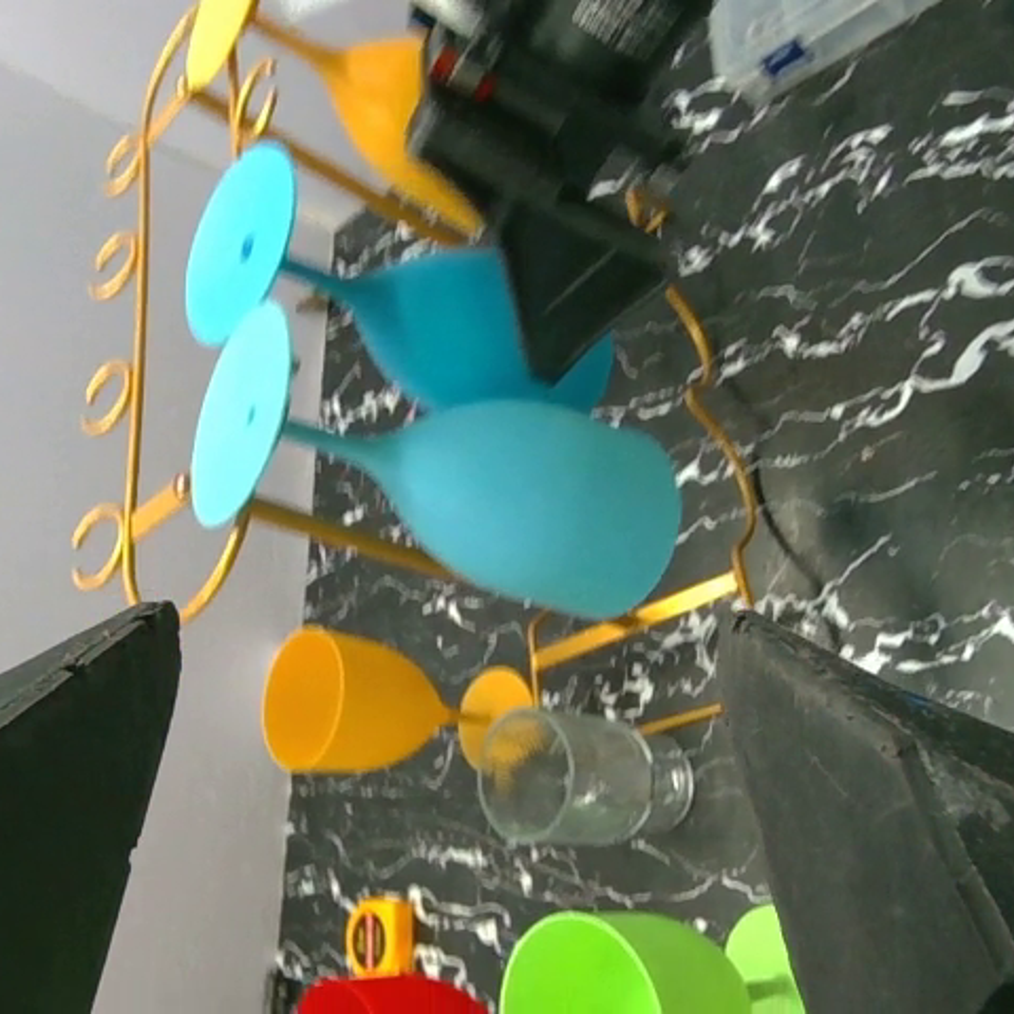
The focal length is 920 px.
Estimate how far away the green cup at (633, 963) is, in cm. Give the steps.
True size ≈ 9.2 cm
Edges: (508, 963), (731, 963)
Apparent size = 731 - 508 = 223 px
Depth = focal length × true size / apparent size = 920 × 9.2 / 223 = 38.0 cm
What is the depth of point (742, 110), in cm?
61.1
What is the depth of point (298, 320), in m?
0.955
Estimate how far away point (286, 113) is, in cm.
83.5
